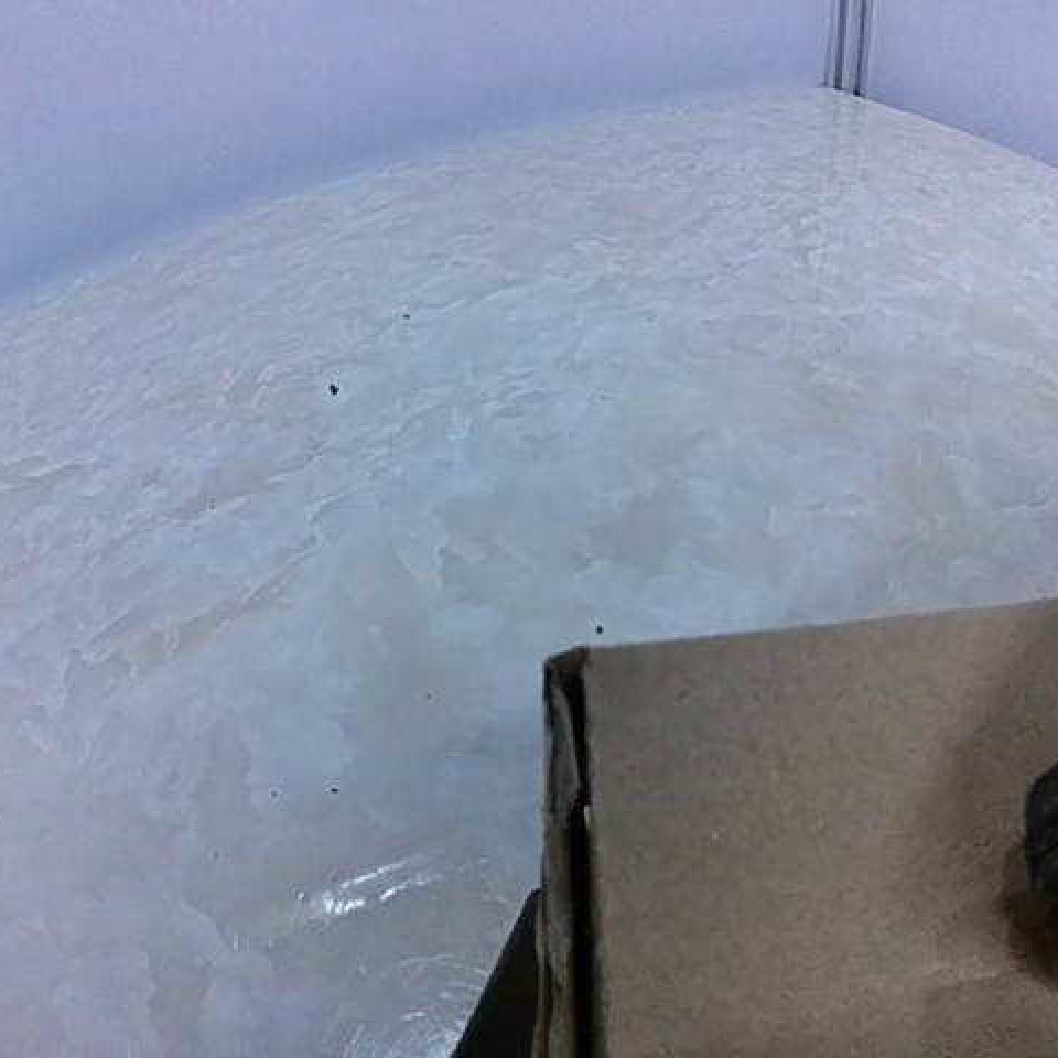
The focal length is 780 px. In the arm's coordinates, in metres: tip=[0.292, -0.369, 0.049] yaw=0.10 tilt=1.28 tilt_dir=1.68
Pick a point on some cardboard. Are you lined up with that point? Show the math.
Cardboard: at (785, 865)
Where the gripper would land if lowered vertically: (598, 915)
Gap right in the picture ≈ 0.016 m
Gap up in the picture ≈ -0.012 m (measured in the arm's xy plane; from this camera angle, the point appears above the landing spot)
Picture right, in the arm's axes = (cos(yaw), sin(yaw)) = (cos(0.10), sin(0.10)) = (0.995, 0.100)
Picture up, in the arm's axes = (-sin(yaw), cos(yaw)) = (-0.100, 0.995)
Move = gap right × picture right + gap up × picture up = 0.016 × (0.995, 0.100) + (-0.012) × (-0.100, 0.995) = (0.017, -0.010) m
New position = tip + move = (0.292, -0.369) + (0.017, -0.010) = (0.309, -0.379) m
Distance to move = √(0.017² + (-0.010)²) = 0.01972 m
Lined up (within 0.02 m)? 0.01972 < 0.02, so yes
